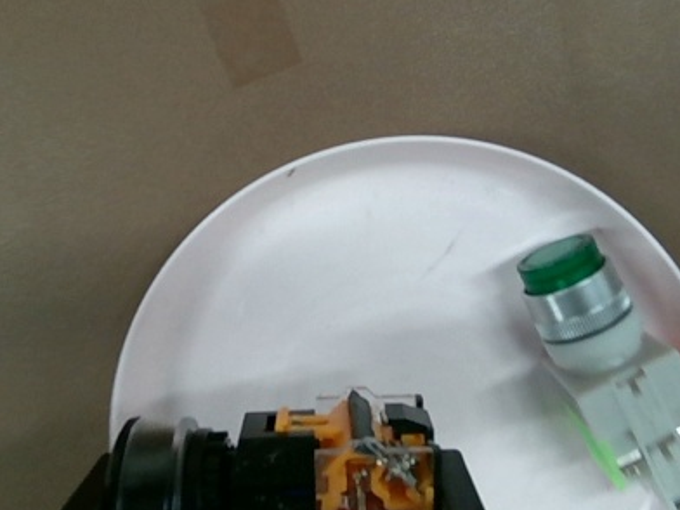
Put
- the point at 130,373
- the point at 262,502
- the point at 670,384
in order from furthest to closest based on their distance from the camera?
the point at 130,373 > the point at 670,384 > the point at 262,502

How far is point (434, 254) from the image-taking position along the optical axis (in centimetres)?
21.1

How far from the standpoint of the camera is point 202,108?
0.682ft

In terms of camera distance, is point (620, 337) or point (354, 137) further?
point (354, 137)

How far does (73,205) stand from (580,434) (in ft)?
0.587

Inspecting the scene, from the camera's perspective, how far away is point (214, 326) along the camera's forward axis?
21.3 centimetres

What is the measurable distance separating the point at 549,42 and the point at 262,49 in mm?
88

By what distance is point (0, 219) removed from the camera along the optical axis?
0.700 ft

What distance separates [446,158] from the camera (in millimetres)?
200

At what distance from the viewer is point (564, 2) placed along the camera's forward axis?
0.665 feet

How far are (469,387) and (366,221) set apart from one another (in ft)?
0.207

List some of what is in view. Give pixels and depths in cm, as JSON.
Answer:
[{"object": "green-capped switch", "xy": [597, 342], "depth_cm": 18.5}, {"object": "orange switch", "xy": [328, 505], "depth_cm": 13.5}]

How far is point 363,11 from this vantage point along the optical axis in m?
0.203

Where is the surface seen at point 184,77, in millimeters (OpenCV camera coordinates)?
(-49, -56, 207)

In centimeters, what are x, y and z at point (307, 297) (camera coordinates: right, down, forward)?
(-1.0, 1.3, 21.3)

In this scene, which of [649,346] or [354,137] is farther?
[354,137]

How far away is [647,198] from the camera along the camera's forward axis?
8.31 inches

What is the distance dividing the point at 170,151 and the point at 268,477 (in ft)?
0.378
